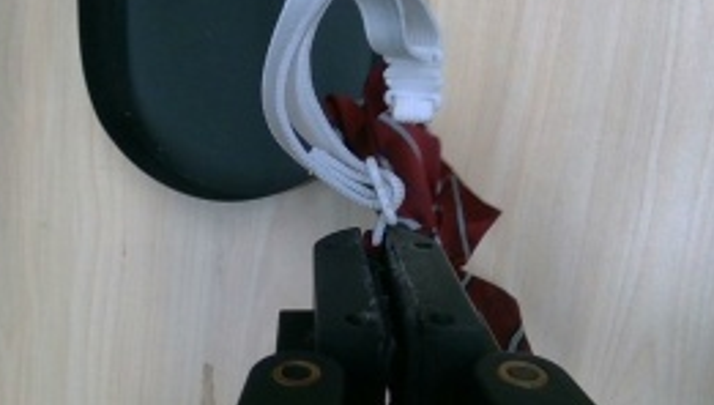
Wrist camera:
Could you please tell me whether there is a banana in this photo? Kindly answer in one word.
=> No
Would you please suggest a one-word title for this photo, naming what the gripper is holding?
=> Bowtie
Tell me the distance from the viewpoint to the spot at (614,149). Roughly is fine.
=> ~11 inches
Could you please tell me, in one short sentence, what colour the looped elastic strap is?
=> The looped elastic strap is white.
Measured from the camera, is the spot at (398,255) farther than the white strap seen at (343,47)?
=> no
